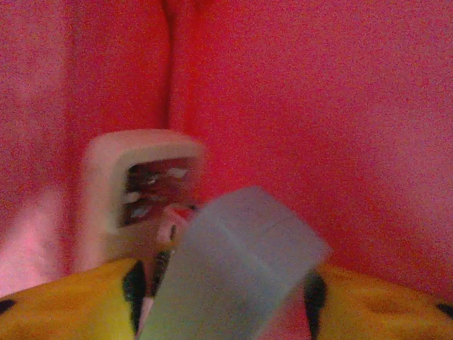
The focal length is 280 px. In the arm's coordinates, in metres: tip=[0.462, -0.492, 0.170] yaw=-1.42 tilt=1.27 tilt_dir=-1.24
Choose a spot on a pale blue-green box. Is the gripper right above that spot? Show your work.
Pale blue-green box: at (241, 258)
Spot straight below the gripper: (137, 256)
Error right in the image ≈ -0.016 m (measured in the arm's xy plane; from this camera angle, the point appears right of the landing spot)
Error up in the image ≈ 0.019 m
Image right, in the arm's axes = (cos(yaw), sin(yaw)) = (cos(-1.42), sin(-1.42)) = (0.150, -0.989)
Image up, in the arm's axes = (-sin(yaw), cos(yaw)) = (0.989, 0.150)
Move = error right · image right + error up · image up = -0.016 · (0.150, -0.989) + 0.019 · (0.989, 0.150) = (0.016, 0.019) m
Goal = tip + move = (0.462, -0.492) + (0.016, 0.019) = (0.478, -0.473) m
Length of the move = √(0.016² + 0.019²) = 0.025 m
Lined up (within 0.02 m)? 0.025 ≥ 0.02, so no
